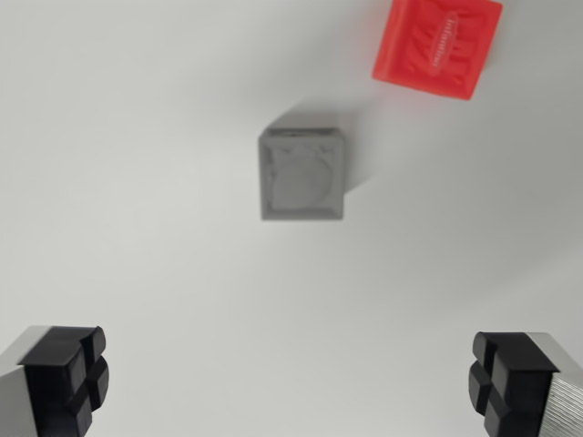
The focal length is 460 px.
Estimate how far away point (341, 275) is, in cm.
36.8
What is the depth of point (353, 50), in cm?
31.8
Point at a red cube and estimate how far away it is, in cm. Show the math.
Position in the image: (434, 50)
Edge pixels: (387, 27), (487, 55)
Size in pixels = √((487 − 387)² + (55 − 27)²) = 104 px
Actual size ≈ 6.5 cm
Distance = focal length × actual size ÷ size in pixels = 460 × 6.5 ÷ 104 = 28.8 cm
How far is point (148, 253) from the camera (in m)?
0.36
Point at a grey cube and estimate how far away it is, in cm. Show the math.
Position in the image: (301, 159)
Edge pixels: (260, 174), (343, 174)
Size in pixels = 343 − 260 = 83 px
Actual size ≈ 5.2 cm
Distance = focal length × actual size ÷ size in pixels = 460 × 5.2 ÷ 83 = 28.8 cm
